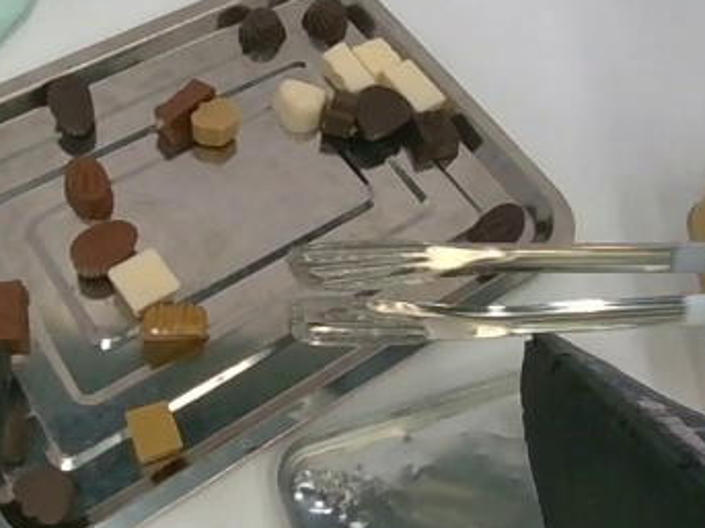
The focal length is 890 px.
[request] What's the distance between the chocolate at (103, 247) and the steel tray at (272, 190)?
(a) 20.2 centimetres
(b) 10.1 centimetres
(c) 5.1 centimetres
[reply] b
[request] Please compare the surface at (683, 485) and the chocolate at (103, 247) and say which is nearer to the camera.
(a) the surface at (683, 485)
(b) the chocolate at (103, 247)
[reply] a
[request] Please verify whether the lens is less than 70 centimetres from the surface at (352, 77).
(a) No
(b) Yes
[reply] b
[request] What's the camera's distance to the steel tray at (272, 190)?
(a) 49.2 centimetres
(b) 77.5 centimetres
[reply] a
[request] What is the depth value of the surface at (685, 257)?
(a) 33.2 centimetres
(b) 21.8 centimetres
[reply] a
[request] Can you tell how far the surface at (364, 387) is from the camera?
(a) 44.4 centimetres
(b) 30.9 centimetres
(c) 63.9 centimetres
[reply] a
